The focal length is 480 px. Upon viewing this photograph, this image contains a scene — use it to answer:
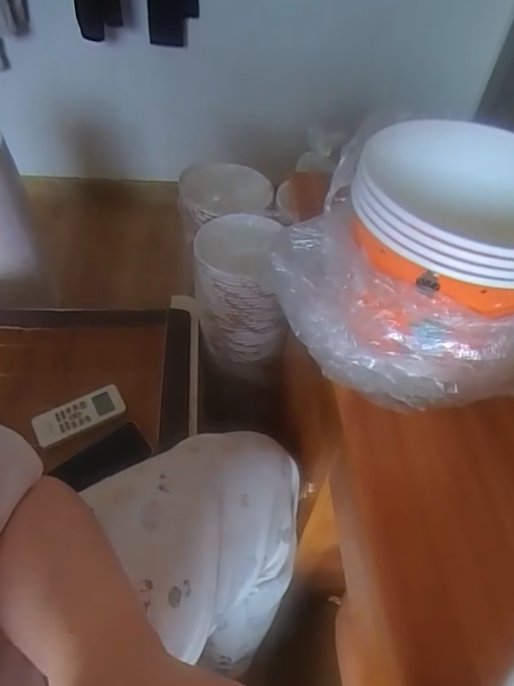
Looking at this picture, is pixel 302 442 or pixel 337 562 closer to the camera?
pixel 337 562

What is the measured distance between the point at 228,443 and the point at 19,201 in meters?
0.763

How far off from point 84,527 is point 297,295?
23.2 cm

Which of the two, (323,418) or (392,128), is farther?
(323,418)

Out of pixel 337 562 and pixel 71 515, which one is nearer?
pixel 71 515

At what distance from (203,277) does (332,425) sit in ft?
1.325

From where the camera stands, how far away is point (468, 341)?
1.075 ft

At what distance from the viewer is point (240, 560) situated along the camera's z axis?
54.6cm

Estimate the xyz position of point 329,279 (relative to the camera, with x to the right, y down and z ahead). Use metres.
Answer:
(0.057, -0.049, 0.374)

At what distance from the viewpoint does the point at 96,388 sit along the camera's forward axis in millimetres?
765

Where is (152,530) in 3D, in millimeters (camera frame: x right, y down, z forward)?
(-111, 199, 511)

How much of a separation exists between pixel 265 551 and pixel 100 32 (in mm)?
1638

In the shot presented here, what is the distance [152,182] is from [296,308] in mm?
1510

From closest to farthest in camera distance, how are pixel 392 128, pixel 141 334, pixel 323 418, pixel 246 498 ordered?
pixel 392 128
pixel 246 498
pixel 141 334
pixel 323 418

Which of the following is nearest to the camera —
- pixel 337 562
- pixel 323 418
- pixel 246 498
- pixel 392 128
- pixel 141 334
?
pixel 392 128

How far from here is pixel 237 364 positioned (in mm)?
937

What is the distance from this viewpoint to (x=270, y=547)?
577 mm

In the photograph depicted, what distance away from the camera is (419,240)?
288 mm

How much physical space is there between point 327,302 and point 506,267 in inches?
4.92

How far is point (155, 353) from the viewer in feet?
2.633

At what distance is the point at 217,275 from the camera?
754 mm

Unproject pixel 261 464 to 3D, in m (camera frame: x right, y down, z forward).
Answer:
(0.005, 0.150, 0.594)

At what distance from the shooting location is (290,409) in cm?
97.1
